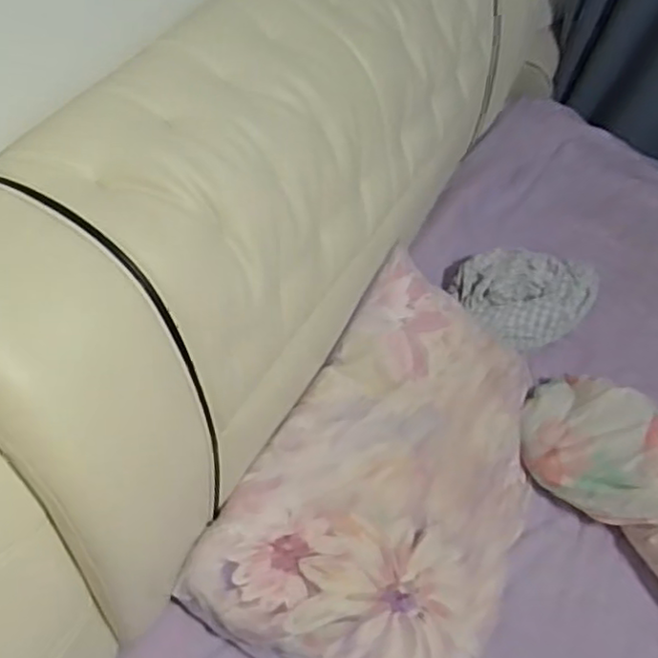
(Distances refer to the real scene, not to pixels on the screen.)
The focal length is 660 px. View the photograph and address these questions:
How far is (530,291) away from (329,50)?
650mm

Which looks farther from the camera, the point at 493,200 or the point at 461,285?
the point at 493,200

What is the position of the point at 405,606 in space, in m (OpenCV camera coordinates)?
(0.096, 0.379, 0.940)

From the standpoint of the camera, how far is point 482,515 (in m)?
1.067

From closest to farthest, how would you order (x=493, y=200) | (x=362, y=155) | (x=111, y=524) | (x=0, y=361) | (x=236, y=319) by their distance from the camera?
(x=0, y=361)
(x=111, y=524)
(x=236, y=319)
(x=362, y=155)
(x=493, y=200)

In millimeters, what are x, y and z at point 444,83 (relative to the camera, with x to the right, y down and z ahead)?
(178, -401, 1110)

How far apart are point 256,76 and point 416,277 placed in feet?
1.509

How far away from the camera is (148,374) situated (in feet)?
2.066

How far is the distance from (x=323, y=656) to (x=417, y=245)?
788 millimetres

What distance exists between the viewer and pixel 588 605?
1.086 m

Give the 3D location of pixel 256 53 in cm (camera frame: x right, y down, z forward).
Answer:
(-9.9, -36.1, 84.9)

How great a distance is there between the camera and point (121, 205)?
0.673m

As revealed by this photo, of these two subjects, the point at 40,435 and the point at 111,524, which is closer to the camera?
the point at 40,435

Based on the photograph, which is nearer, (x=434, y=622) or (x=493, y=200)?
(x=434, y=622)

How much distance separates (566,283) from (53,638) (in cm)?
110.2

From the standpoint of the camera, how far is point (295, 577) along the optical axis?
0.889 meters

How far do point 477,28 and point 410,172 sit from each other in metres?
0.338

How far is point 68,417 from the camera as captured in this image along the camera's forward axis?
0.553m

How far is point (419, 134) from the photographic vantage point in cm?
107.5

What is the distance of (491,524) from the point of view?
42.44 inches

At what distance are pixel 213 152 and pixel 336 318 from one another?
383 mm

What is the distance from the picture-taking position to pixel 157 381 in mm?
642

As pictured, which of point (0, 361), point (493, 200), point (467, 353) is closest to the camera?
point (0, 361)
